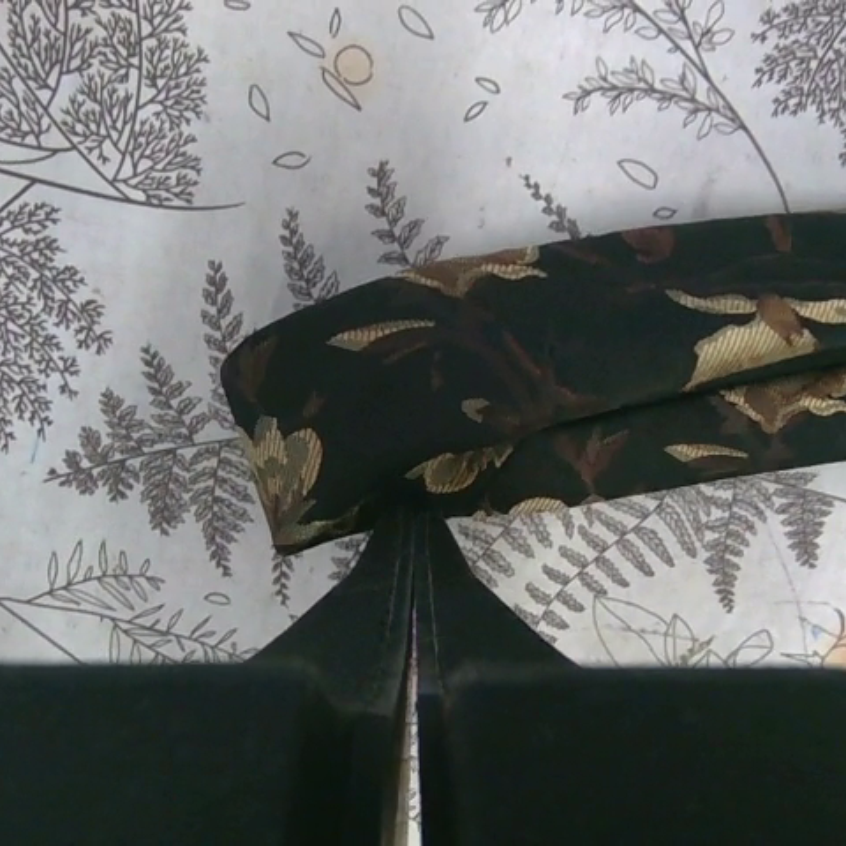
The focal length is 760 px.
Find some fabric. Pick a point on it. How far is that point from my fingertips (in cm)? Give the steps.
Where the fingertips would meet: at (419, 526), depth ≈ 14.9 cm
Fabric: at (600, 369), depth ≈ 13.1 cm
Ahead = object depth - fingertip depth = 13.1 - 14.9 = -1.8 cm
Right of the fingertips ≈ 3.1 cm
Down from the fingertips ≈ -2.9 cm
Total distance = √(ahead² + right² + down²) = √((-1.8)² + 3.1² + (-2.9)²) = 4.6 cm
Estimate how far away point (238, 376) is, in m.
0.137
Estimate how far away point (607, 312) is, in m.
0.134
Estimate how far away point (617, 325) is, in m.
0.133
